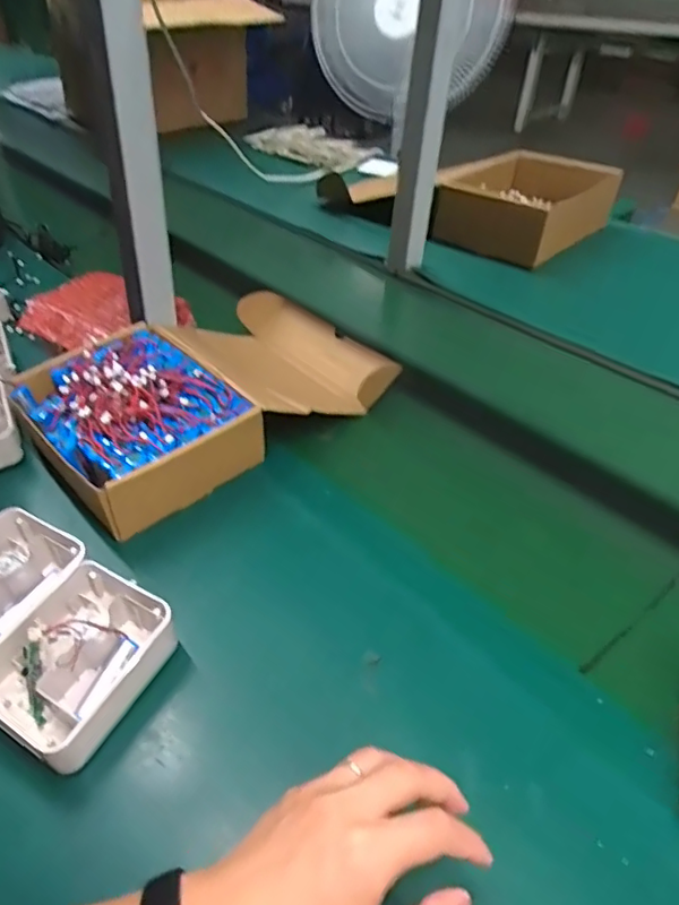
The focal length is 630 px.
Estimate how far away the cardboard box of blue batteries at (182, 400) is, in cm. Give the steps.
Endpoints: (54, 470), (330, 324)
Real size ≈ 34.2 cm
Size in the image = sqrt((330 - 54)^2 + (470 - 324)^2) = 312 px
Distance from the camera = focal length * real size / size in the image = 630 * 34.2 / 312 = 69.1 cm
